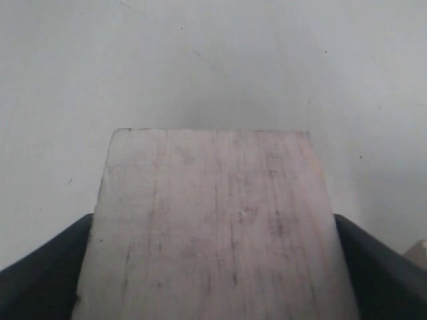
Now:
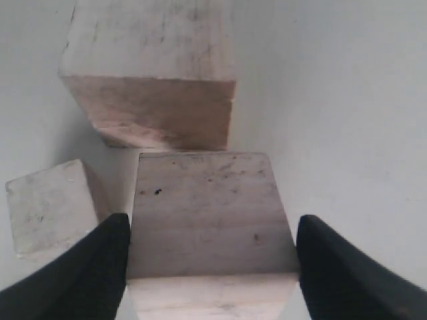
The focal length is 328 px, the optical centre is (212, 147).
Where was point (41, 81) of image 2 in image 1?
hidden
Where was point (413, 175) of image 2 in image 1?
out of view
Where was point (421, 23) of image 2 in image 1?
out of view
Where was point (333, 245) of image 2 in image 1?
on the gripper
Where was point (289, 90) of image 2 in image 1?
hidden
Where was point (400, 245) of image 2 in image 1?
out of view
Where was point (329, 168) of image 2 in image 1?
out of view
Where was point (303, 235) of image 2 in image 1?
on the gripper
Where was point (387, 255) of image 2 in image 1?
out of view
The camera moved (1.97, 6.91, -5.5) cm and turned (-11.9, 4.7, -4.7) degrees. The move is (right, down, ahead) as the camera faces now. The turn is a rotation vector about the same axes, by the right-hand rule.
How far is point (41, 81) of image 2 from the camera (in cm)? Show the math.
In image 1: hidden, so can't triangulate
Depth ≈ 23.8 cm
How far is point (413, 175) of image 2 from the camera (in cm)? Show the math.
In image 1: out of view, so can't triangulate
Depth ≈ 21.3 cm
